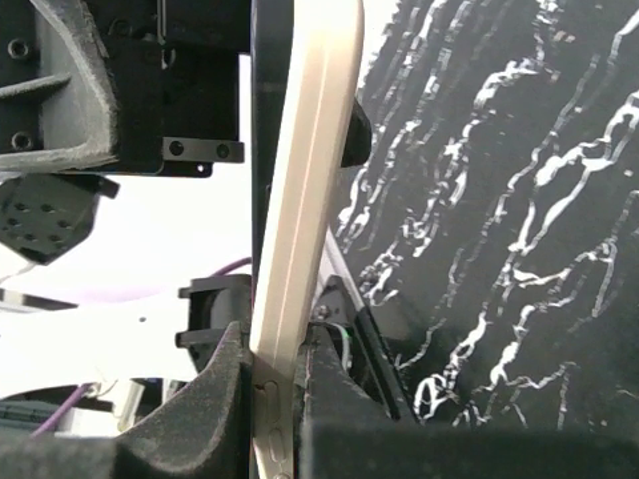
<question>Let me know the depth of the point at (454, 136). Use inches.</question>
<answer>roughly 17.9 inches</answer>
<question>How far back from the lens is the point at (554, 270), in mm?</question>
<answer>roughly 324 millimeters</answer>
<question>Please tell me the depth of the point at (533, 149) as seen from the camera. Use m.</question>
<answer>roughly 0.366 meters</answer>
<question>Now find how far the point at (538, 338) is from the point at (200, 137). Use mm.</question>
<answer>roughly 214 millimeters</answer>
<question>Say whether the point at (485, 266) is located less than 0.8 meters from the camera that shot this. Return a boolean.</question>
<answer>true</answer>
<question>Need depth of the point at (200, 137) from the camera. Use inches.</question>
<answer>roughly 9.3 inches</answer>
